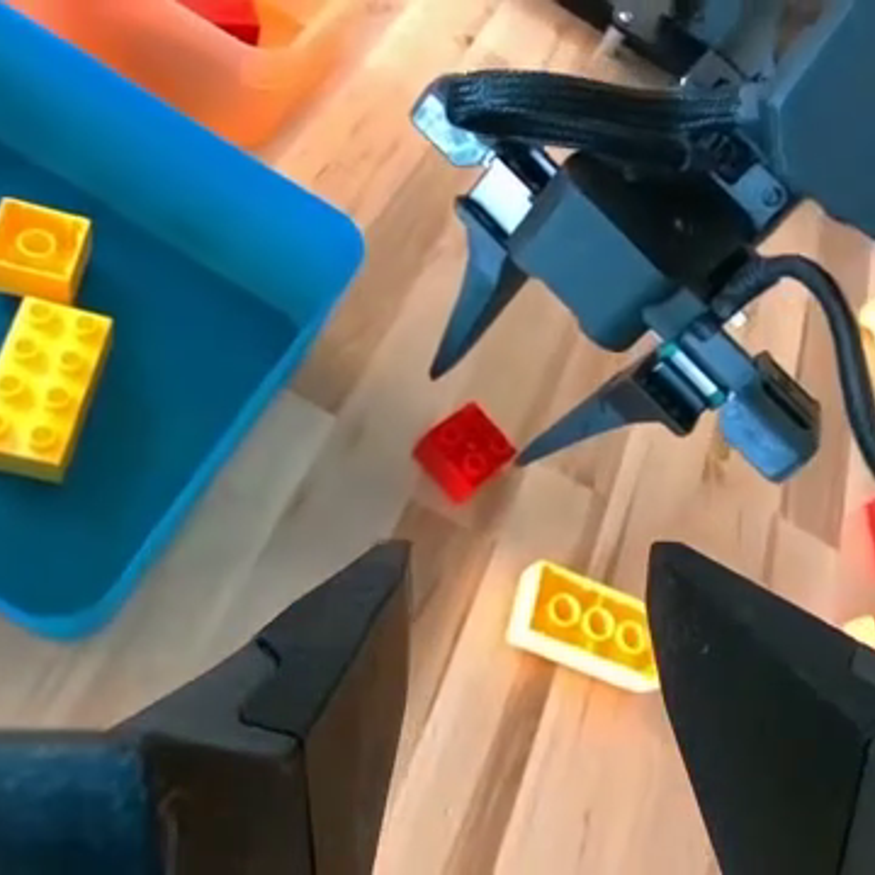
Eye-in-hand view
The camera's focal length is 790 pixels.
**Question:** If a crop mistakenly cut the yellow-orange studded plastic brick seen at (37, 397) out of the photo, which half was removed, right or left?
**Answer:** left

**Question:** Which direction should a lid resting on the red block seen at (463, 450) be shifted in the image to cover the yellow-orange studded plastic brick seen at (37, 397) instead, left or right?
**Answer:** left

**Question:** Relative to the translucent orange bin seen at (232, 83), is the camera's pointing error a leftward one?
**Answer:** no

